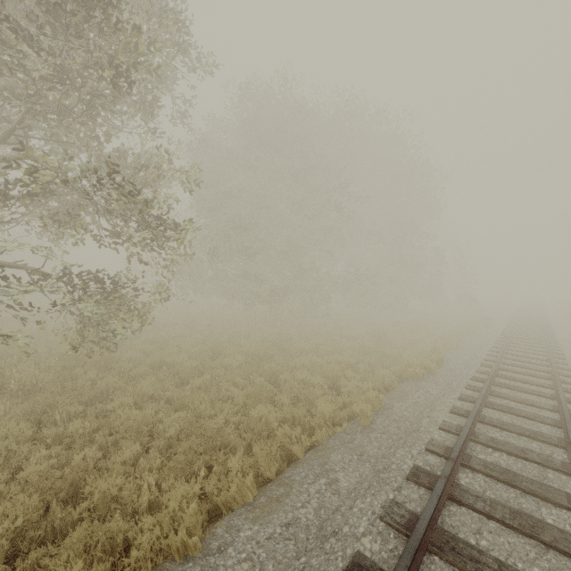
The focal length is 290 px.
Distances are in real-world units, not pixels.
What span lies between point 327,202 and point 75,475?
18581 mm

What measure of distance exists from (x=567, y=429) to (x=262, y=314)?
16.0 meters

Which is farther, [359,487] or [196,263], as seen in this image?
[196,263]

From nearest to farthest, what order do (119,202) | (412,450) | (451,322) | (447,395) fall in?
(412,450) → (119,202) → (447,395) → (451,322)

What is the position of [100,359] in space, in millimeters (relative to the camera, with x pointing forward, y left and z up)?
(10094, 6545, -2602)

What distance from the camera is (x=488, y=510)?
376 cm

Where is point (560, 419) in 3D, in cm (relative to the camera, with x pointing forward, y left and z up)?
(639, -616, -301)

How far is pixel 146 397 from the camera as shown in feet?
24.5

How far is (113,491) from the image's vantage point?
4.06m

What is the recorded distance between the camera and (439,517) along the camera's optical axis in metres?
3.68

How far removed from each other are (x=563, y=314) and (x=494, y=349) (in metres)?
24.7

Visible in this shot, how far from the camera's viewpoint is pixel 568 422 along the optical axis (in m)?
5.93

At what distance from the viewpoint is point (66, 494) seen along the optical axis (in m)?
4.18

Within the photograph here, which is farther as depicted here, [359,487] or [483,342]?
[483,342]

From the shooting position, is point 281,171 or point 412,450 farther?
point 281,171

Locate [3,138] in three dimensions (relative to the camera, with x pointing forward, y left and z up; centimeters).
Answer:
(704, 696, 362)

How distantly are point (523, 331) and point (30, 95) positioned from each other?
24.5 meters

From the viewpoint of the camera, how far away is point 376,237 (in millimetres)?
24078

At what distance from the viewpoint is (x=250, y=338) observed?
1407cm

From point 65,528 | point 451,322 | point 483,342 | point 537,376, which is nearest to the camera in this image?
point 65,528

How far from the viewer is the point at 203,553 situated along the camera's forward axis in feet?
10.7
